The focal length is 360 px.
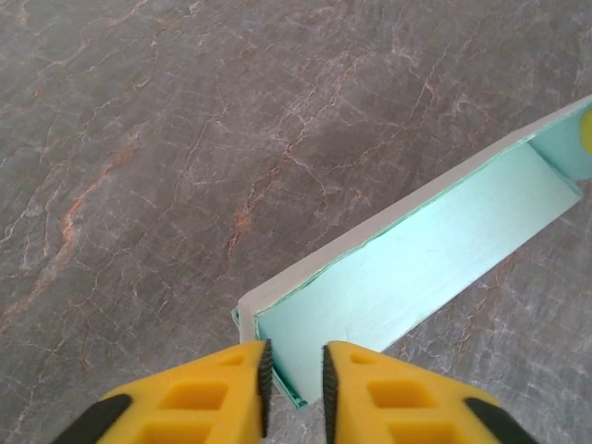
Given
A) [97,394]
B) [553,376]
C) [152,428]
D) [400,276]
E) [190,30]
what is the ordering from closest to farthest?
[152,428]
[400,276]
[97,394]
[553,376]
[190,30]

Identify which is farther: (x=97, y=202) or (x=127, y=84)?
(x=127, y=84)

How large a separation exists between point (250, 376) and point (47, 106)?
0.29 m

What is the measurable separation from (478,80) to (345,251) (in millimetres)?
273

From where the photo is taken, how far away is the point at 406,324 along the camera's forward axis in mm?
128

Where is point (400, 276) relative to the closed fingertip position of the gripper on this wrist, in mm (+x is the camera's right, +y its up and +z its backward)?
(38, 16, -36)

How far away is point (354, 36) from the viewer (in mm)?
323

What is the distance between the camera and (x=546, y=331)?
236mm

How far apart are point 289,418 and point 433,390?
16.5 centimetres

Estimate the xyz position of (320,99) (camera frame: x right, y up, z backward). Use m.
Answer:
(0.023, 0.100, -0.293)

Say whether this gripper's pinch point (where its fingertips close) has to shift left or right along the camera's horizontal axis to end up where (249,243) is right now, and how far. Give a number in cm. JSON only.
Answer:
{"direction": "left", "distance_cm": 2.9}

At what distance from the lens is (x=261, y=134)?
0.904 ft

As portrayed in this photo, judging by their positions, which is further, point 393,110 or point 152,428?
point 393,110

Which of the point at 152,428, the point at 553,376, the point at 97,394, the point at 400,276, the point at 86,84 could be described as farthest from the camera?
the point at 86,84

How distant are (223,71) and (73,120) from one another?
11.9 cm

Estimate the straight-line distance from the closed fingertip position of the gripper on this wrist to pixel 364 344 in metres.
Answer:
0.04

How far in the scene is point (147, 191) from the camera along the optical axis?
250 millimetres

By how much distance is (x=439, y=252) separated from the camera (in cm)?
13.4

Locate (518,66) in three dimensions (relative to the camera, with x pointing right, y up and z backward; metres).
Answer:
(0.206, 0.142, -0.326)

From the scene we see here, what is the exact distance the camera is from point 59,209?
0.789ft

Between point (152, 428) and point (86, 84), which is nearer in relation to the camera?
point (152, 428)

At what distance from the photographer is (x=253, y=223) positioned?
0.814 ft

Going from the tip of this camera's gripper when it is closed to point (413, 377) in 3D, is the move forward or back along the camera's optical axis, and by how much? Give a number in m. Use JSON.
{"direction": "back", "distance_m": 0.024}

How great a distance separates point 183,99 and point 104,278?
14.6 centimetres

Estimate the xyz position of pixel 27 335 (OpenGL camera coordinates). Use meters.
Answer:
(-0.154, -0.066, -0.210)

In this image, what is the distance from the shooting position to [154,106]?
27.7 cm

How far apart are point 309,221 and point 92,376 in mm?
161
